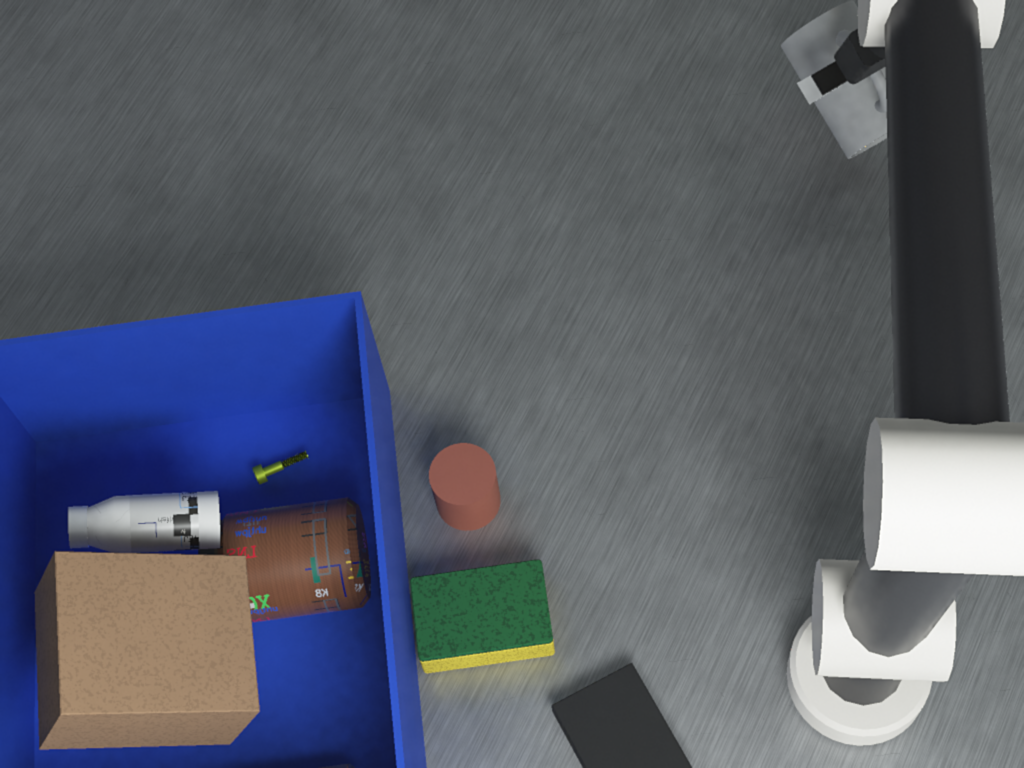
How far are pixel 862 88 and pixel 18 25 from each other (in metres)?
0.786

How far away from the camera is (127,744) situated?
1.166 meters

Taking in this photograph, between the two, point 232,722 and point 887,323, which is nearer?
point 232,722

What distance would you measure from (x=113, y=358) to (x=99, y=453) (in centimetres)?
13.4

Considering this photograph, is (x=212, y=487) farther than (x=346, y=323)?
Yes

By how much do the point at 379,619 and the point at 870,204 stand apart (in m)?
0.548

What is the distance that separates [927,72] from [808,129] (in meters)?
0.451

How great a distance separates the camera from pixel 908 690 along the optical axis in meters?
1.229

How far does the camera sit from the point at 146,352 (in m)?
1.281

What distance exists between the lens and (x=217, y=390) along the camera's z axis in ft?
4.434

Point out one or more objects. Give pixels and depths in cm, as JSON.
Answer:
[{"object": "sponge", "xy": [481, 616], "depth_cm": 127.0}, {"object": "box", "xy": [144, 650], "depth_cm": 113.3}]

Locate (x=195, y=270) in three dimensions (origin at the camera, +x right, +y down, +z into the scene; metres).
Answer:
(-0.274, -0.098, 1.462)

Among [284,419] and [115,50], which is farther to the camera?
[115,50]

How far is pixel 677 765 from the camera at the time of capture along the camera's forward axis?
1.229 m

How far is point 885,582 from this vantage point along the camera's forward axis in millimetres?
970

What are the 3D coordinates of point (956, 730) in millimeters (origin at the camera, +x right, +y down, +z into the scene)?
(329, 256, 1249)

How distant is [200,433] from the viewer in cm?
139.0

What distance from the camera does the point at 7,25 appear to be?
1591 millimetres
